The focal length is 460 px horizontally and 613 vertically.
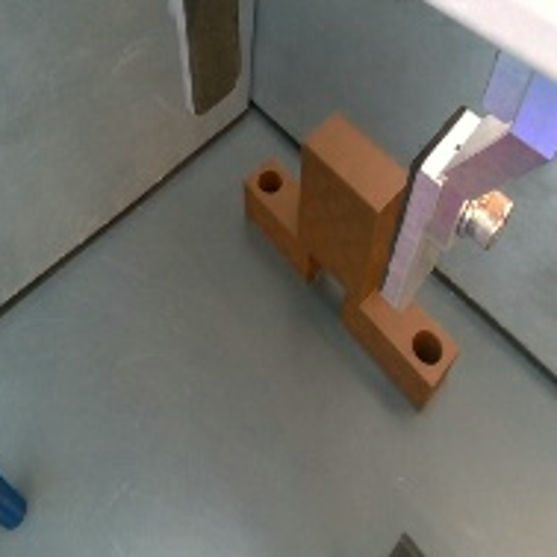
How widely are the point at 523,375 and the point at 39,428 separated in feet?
1.074

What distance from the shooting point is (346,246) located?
291 mm

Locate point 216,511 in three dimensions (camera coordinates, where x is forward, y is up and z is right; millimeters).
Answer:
(277, -105, -37)

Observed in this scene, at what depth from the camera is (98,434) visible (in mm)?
297

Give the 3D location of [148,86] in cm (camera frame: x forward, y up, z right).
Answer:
(38.0, 12.0, -10.8)

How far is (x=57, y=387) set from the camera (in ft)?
1.017

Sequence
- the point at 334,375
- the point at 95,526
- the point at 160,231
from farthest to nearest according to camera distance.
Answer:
the point at 160,231 → the point at 334,375 → the point at 95,526

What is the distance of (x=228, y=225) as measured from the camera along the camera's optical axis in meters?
0.378

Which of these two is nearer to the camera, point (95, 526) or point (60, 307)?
point (95, 526)

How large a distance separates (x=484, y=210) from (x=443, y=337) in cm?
20.0

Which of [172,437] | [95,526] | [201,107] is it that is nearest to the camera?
[201,107]

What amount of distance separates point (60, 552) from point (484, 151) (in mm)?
276

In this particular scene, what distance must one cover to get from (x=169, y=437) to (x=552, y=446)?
0.247 m

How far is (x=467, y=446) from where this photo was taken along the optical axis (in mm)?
299

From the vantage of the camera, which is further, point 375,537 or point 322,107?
point 322,107

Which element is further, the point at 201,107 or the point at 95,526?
the point at 95,526

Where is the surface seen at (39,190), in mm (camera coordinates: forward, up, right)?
(339, 50, -179)

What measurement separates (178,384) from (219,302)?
0.057 metres

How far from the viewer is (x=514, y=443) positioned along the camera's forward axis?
0.989 feet

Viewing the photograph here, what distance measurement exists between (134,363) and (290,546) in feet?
0.455

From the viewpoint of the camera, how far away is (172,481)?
0.284 metres

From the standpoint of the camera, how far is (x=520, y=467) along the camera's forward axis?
11.59 inches

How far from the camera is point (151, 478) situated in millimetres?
285
